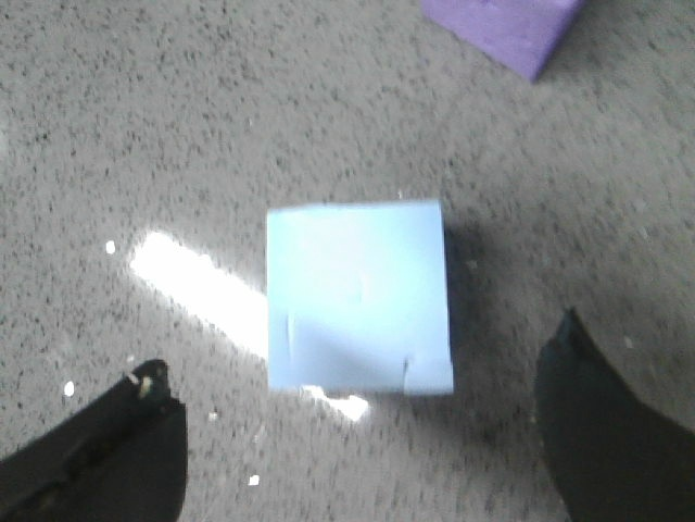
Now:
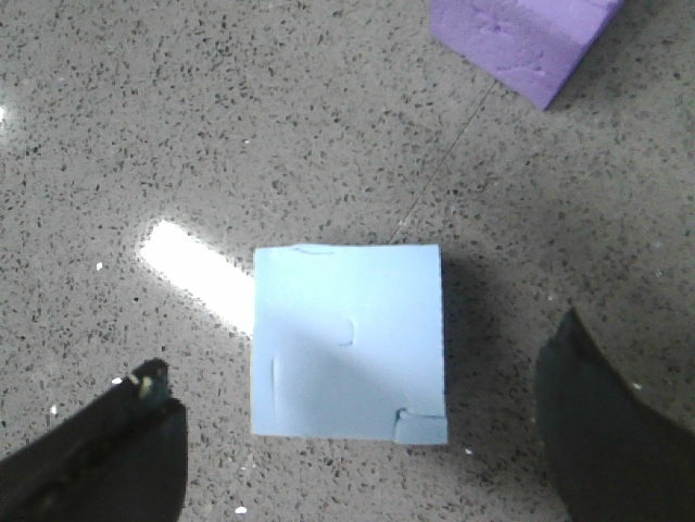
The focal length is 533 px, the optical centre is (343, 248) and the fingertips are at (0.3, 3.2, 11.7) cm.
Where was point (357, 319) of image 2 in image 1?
[366, 274]
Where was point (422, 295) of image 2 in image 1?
[426, 248]
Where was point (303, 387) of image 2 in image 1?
[316, 340]
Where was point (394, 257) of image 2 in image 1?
[399, 213]
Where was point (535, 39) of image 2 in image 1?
[522, 9]
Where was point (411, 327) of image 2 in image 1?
[415, 280]
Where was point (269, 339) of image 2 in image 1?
[284, 296]
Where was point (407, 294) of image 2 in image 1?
[411, 249]
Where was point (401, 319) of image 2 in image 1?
[406, 272]
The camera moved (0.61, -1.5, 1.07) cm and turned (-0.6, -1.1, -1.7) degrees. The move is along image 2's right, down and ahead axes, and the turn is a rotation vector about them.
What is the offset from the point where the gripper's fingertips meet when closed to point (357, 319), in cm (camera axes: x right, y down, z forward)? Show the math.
Match in image 1: (366, 274)
Lens distortion: small
Corrected for the turn = (366, 274) rotated by (0.6, 1.1, 1.7) degrees = (376, 269)
Parallax in y = 269 − 319 = -50 px
Pixels from centre = 269 − 248 = 21 px
Depth = (focal length × move down − pixels from centre × move ahead) / parallax = (533 × (-1.5) − 21 × 1.07) / (-50) = (-799.5 − 22.47) / (-50) = -821.97 / (-50) = 16.4 cm
Right of the camera = (x − centre x) × depth / focal length = (357 − 343) × 16.4 / 533 = 0.4 cm
Down from the camera = (y − centre y) × depth / focal length = (319 − 248) × 16.4 / 533 = 2.2 cm
From the fingertips = (right, down, depth) − fingertips = (0.4, 2.2, 16.4) − (0.3, 3.2, 11.7) = (0.1, -1.0, 4.7) cm
Is that point where the fingertips would close? no
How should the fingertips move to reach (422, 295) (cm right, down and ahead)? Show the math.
Match in image 1: (426, 248)
Lens distortion: small
Corrected for the turn = (426, 248) rotated by (0.6, 1.1, 1.7) degrees = (437, 245)
Parallax in y = 245 − 295 = -50 px
Pixels from centre = 245 − 248 = -3 px
Depth = (focal length × move down − pixels from centre × move ahead) / parallax = (533 × (-1.5) − (-3) × 1.07) / (-50) = (-799.5 − (-3.21)) / (-50) = -796.29 / (-50) = 15.9 cm
Right of the camera = (x − centre x) × depth / focal length = (422 − 343) × 15.9 / 533 = 2.4 cm
Down from the camera = (y − centre y) × depth / focal length = (295 − 248) × 15.9 / 533 = 1.4 cm
From the fingertips = (right, down, depth) − fingertips = (2.4, 1.4, 15.9) − (0.3, 3.2, 11.7) = (2.1, -1.8, 4.2) cm
Is that point where the fingertips would close? no
